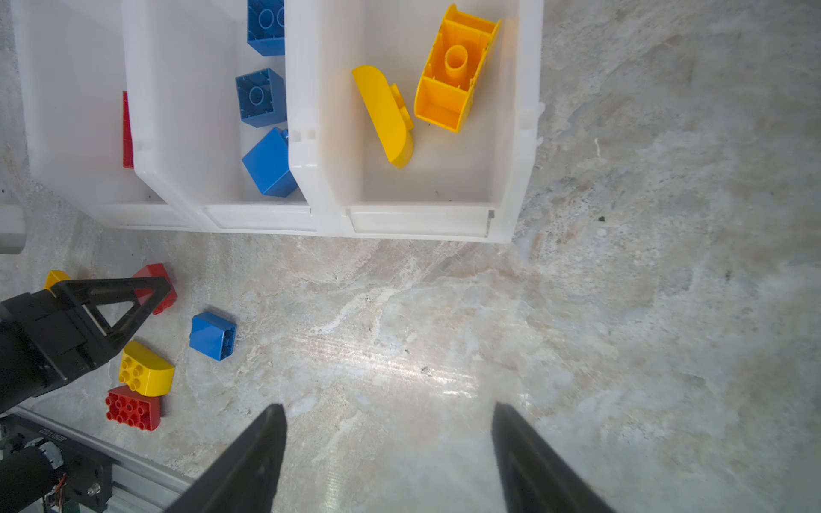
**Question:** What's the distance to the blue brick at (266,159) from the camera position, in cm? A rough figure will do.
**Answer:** 22

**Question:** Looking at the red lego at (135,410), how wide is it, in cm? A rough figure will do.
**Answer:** 4

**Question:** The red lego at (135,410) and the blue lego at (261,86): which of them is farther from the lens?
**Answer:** red lego

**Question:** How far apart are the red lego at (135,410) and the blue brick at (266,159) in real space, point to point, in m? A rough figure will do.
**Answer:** 0.31

